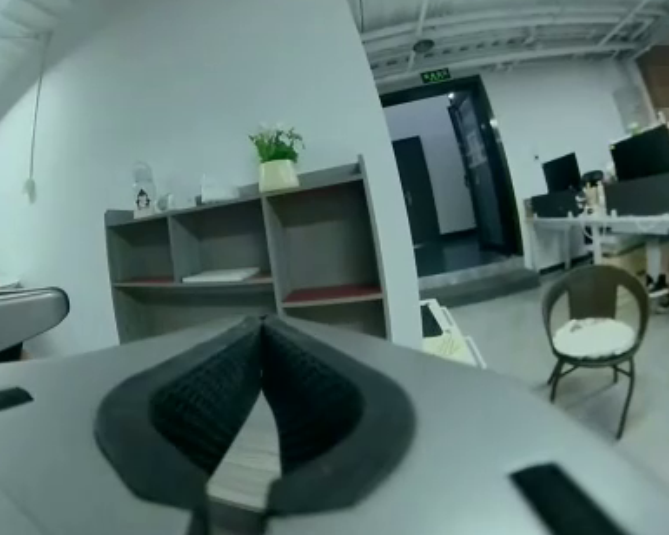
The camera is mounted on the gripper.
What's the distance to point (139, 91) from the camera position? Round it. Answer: 69 centimetres
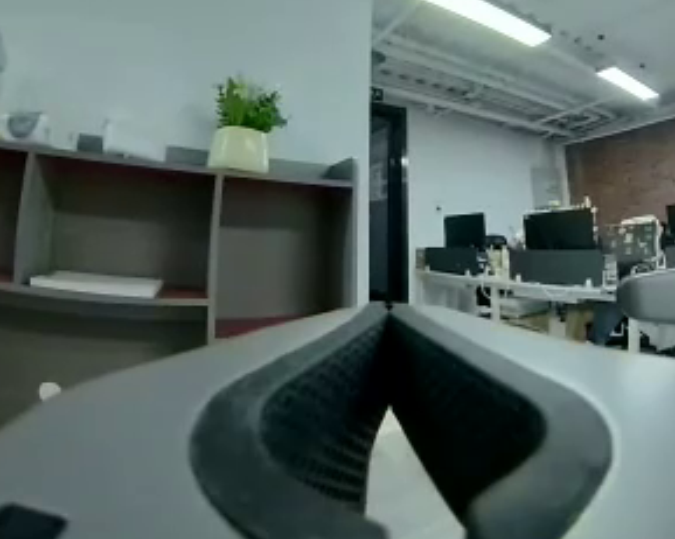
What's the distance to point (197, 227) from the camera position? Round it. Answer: 67 centimetres
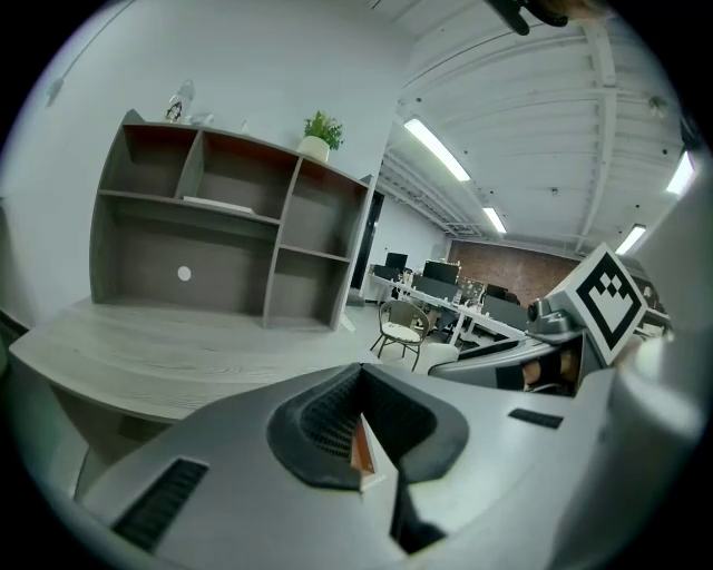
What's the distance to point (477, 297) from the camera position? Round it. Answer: 208 centimetres
